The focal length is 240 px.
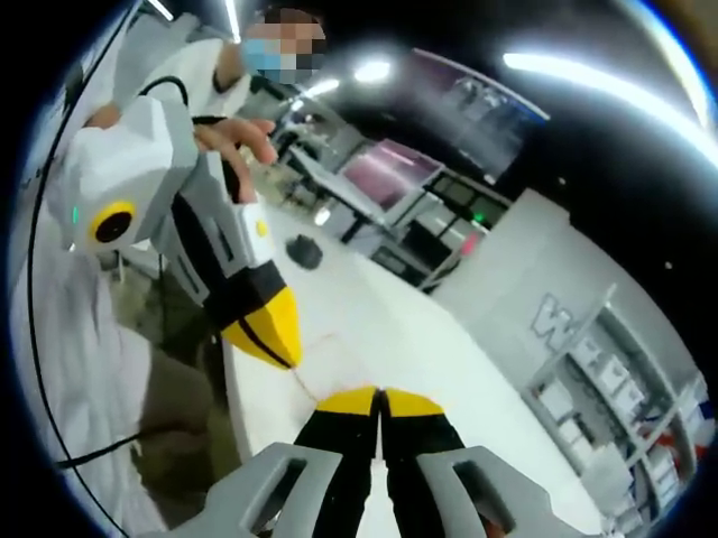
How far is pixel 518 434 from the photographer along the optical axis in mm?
388

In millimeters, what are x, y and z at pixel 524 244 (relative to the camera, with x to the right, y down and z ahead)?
(1901, -430, 2527)

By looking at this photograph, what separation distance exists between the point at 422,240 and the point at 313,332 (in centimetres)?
316.9

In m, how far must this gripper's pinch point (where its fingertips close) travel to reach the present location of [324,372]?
0.077

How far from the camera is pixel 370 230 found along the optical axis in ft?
8.151

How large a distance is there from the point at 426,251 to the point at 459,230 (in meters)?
1.170

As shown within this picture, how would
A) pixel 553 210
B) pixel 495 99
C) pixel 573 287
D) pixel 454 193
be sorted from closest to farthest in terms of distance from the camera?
pixel 495 99 → pixel 573 287 → pixel 553 210 → pixel 454 193

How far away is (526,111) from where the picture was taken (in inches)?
19.76

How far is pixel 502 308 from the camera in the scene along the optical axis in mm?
2560

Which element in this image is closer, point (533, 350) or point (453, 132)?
point (453, 132)

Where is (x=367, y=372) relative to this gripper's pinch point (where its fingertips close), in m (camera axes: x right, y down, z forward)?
(-0.016, 0.038, 0.098)

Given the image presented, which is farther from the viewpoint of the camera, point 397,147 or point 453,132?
point 397,147

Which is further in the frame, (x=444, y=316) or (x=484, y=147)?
(x=444, y=316)

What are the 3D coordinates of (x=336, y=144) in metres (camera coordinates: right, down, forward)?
(-0.779, -2.939, 4.554)

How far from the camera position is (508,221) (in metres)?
2.722

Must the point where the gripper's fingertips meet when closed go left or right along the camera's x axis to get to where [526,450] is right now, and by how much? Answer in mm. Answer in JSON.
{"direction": "right", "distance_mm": 326}

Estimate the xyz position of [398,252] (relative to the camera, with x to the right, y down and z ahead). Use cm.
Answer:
(28.5, -28.2, 251.8)

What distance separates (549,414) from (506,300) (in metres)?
1.450

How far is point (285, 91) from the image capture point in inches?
140.48

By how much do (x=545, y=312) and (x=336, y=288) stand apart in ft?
9.254

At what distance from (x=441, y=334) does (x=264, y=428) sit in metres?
0.525

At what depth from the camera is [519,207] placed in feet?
8.714

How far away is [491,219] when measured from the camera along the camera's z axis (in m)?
3.548

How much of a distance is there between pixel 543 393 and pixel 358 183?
7.808 feet

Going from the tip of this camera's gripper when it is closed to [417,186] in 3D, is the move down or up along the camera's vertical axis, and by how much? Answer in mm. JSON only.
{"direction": "up", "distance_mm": 317}

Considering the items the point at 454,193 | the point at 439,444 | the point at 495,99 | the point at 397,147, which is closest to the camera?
the point at 439,444

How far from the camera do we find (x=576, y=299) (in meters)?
2.014
